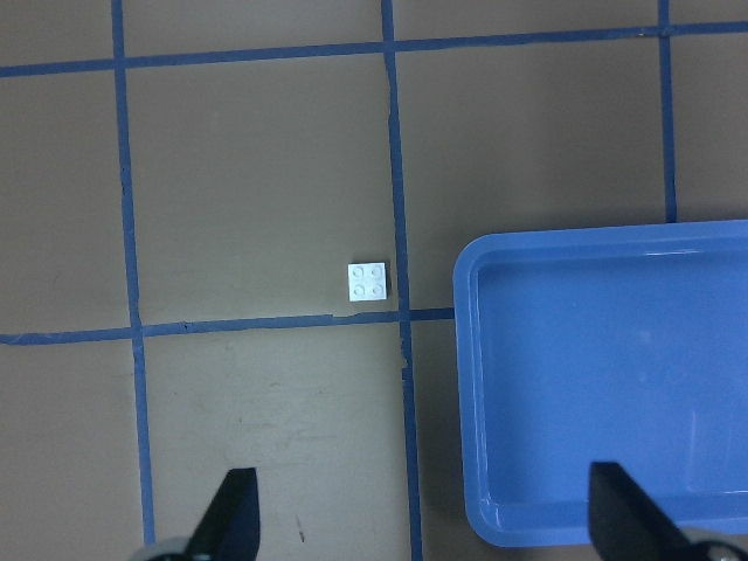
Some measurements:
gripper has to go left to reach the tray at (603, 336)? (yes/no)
No

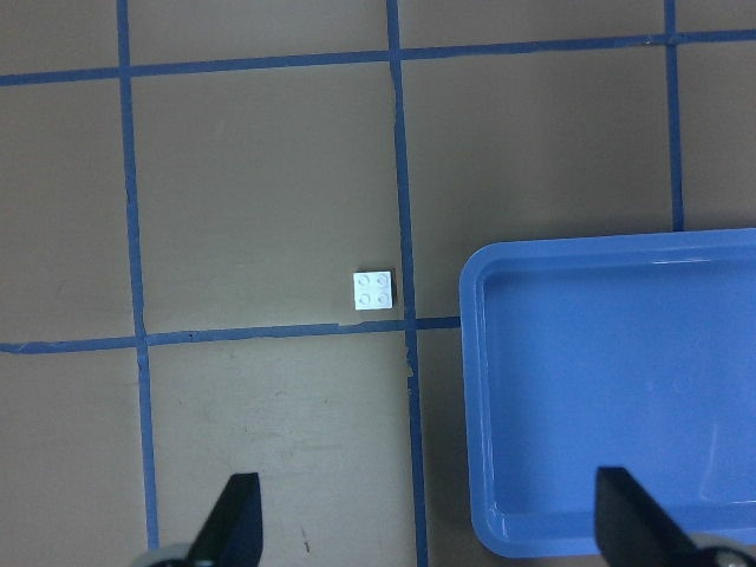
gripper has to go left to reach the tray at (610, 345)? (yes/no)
No

